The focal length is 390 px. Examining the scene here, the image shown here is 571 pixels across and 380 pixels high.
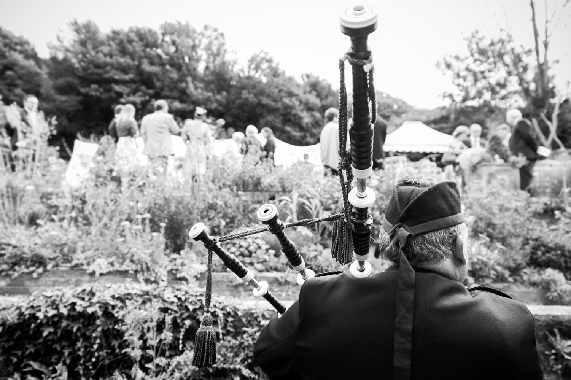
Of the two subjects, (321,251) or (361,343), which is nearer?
(361,343)

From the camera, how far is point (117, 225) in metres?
4.97

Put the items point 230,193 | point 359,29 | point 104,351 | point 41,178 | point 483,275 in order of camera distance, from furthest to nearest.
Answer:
1. point 41,178
2. point 230,193
3. point 483,275
4. point 104,351
5. point 359,29

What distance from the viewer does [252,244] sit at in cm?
473

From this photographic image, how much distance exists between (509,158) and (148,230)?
716 centimetres

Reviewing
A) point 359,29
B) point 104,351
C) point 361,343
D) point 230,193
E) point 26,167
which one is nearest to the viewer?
point 359,29

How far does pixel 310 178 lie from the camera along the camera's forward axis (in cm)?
600

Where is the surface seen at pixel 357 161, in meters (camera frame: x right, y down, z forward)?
(0.24, -0.09, 1.29)

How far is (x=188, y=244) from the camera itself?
190 inches

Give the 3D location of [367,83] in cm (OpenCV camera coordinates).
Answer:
(25, -32, 119)

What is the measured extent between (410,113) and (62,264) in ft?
85.1

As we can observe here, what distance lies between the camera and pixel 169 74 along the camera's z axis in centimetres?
2314

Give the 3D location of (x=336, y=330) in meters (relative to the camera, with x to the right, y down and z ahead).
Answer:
(0.18, 0.49, 1.39)

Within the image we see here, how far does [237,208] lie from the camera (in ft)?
18.0

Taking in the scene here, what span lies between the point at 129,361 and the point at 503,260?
4373 millimetres

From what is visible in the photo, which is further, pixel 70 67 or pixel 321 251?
pixel 70 67

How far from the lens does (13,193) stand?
19.7ft

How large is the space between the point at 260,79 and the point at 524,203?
21.3 metres

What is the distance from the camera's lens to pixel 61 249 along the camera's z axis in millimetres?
4645

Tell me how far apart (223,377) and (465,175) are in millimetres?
6861

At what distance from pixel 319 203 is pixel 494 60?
22.0 meters

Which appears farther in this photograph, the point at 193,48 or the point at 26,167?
the point at 193,48

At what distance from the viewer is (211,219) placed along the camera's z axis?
17.1 feet
